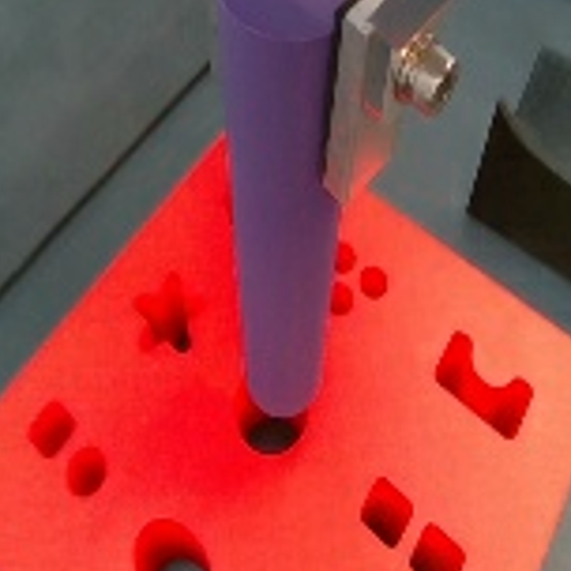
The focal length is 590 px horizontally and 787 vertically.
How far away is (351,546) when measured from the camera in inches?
10.19

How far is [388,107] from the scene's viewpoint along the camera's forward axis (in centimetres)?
11.6

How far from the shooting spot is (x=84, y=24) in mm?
390

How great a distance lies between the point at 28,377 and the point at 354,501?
0.541 feet

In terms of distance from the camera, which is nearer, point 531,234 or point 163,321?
point 163,321

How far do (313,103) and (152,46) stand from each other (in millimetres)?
327

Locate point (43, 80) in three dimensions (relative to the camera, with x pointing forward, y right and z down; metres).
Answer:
(0.375, -0.160, -0.102)

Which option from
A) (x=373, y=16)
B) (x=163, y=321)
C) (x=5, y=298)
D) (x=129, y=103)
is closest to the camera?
(x=373, y=16)

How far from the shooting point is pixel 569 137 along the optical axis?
0.41 metres

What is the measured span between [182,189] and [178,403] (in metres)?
0.10

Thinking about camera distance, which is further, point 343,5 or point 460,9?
point 460,9

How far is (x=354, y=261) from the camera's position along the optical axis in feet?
1.05

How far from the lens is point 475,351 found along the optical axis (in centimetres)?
29.7

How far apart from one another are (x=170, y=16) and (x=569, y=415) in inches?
12.87

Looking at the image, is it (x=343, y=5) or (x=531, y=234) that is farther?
(x=531, y=234)

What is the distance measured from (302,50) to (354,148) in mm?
21

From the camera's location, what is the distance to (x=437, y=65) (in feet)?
0.36

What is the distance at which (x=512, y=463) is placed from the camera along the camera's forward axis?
0.899ft

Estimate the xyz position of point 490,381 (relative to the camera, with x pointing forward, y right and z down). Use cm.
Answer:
(29.0, 9.8, 3.4)

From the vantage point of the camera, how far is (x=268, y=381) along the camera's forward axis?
23.7cm

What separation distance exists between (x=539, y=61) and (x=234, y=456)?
0.990ft

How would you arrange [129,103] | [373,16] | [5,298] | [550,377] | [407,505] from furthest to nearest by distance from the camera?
[129,103] > [5,298] > [550,377] > [407,505] > [373,16]

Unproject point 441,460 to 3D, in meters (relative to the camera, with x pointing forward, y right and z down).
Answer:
(0.275, 0.070, 0.059)
